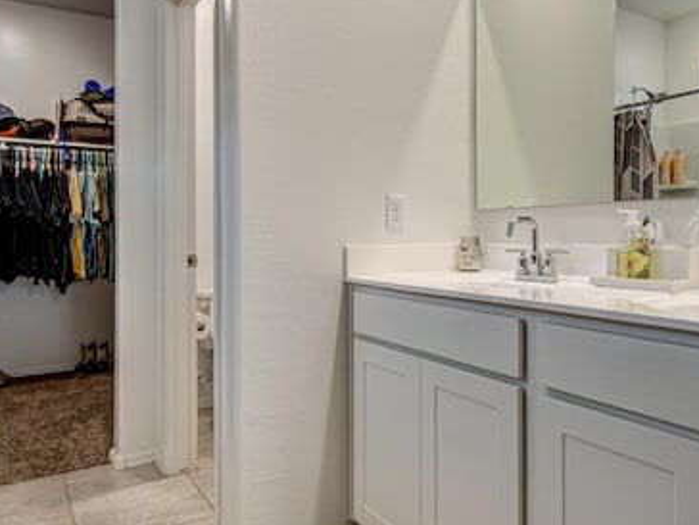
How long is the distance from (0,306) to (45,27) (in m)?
2.09

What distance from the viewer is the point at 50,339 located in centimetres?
426

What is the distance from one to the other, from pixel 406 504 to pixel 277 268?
750 mm

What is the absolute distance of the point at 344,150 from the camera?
175cm

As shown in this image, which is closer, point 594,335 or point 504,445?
point 594,335

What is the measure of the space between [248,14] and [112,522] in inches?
70.6

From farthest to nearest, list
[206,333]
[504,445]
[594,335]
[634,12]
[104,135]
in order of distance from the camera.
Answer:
[104,135] > [206,333] > [634,12] > [504,445] > [594,335]

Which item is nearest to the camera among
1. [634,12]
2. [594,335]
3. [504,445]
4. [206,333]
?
[594,335]

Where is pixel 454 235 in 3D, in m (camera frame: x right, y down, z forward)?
(0.39, -0.10, 2.01)

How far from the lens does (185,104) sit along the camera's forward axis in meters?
2.45

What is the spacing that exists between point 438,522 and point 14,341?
12.5 feet

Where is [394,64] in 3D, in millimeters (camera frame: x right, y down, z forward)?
(158, -674, 1850)

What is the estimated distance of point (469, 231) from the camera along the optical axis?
2.06 meters

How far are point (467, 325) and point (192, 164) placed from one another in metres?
1.66

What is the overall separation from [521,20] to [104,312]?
12.4 ft

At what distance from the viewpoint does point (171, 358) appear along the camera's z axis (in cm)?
246

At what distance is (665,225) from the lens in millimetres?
1469

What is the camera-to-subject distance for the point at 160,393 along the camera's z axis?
254 centimetres

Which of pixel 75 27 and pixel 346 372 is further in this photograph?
pixel 75 27

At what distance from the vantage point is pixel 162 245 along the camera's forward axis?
2488 mm

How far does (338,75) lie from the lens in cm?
174

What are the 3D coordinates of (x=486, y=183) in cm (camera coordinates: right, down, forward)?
(51, -29, 200)
